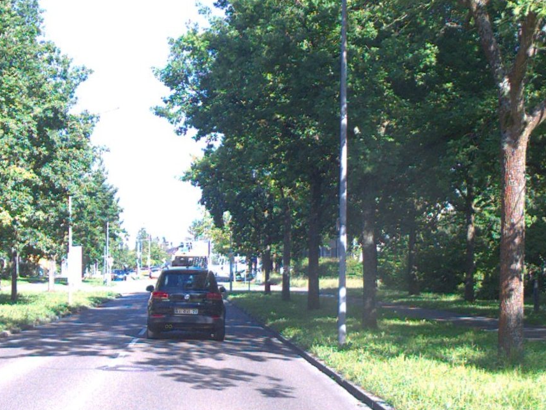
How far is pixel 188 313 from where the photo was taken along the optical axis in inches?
902

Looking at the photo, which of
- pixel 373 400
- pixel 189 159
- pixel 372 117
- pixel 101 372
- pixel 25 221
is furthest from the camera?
pixel 189 159

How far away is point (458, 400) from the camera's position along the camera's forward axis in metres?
11.6

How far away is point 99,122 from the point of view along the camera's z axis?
4109 cm

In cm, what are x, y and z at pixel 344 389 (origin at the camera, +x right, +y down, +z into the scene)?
(103, 252, 1475)

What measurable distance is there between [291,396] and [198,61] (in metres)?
15.4

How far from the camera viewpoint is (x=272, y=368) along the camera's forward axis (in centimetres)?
1803

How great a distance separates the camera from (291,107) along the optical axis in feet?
94.8

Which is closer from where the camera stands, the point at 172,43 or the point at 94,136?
the point at 172,43

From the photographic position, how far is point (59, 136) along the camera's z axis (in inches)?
1457

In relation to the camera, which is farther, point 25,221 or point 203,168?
point 203,168

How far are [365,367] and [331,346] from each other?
5.18m

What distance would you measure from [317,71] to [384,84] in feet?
14.2

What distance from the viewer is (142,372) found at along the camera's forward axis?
54.3 ft

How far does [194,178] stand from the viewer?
51.9m

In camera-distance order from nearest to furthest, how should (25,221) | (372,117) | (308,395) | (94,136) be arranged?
(308,395)
(372,117)
(25,221)
(94,136)

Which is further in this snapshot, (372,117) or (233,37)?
(233,37)

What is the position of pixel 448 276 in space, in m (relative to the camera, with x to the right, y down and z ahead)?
(11.21, 4.36, 66.26)

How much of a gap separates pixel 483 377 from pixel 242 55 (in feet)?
39.7

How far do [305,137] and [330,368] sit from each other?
10.1 metres

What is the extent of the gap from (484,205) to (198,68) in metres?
29.5

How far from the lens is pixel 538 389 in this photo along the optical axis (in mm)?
11620

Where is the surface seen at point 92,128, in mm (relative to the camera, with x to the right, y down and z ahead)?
(-7200, -2909, 40968)
